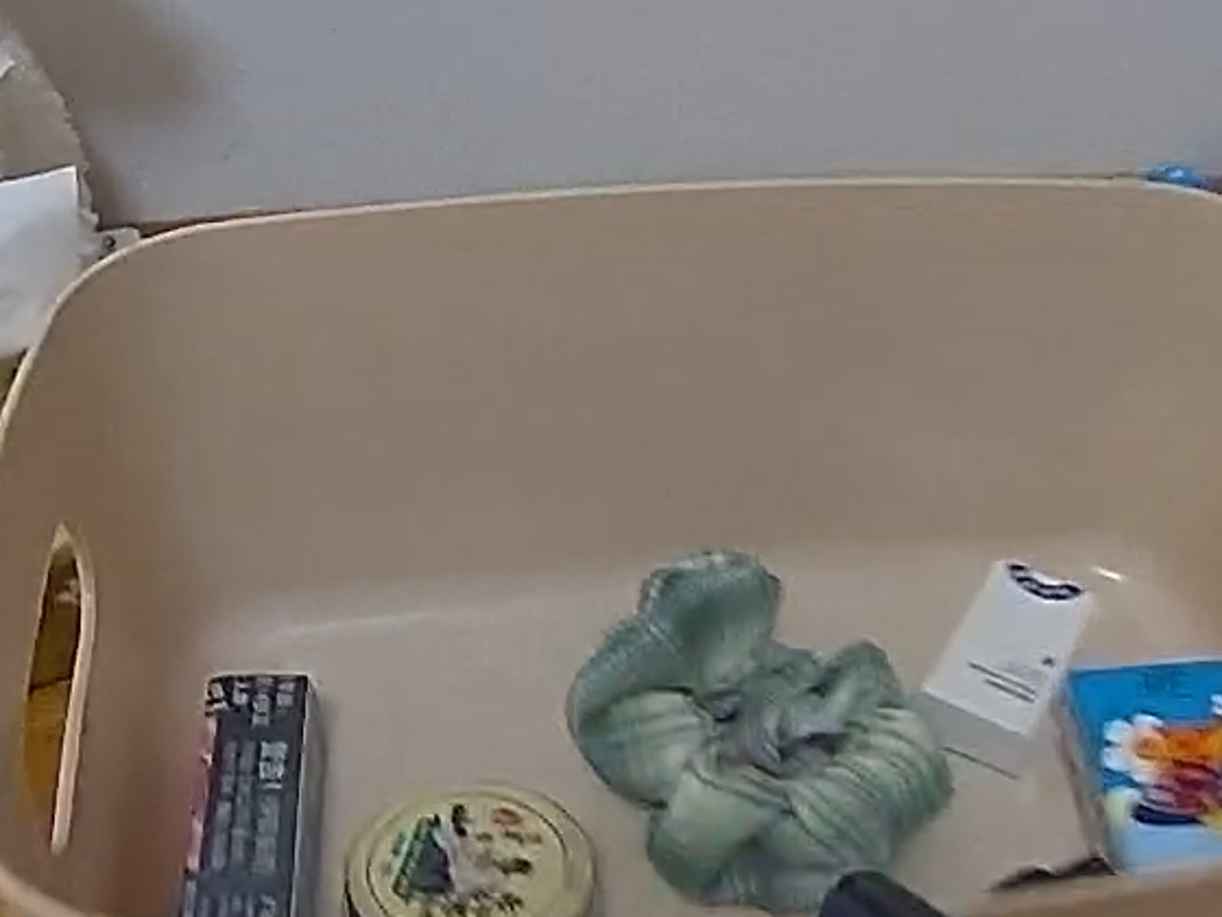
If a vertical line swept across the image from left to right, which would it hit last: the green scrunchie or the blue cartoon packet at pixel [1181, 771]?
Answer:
The blue cartoon packet.
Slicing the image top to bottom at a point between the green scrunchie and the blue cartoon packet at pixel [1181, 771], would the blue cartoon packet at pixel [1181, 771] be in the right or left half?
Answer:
Right.
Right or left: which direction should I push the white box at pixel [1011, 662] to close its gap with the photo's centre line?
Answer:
Left.
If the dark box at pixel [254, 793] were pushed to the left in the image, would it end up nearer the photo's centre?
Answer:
No.
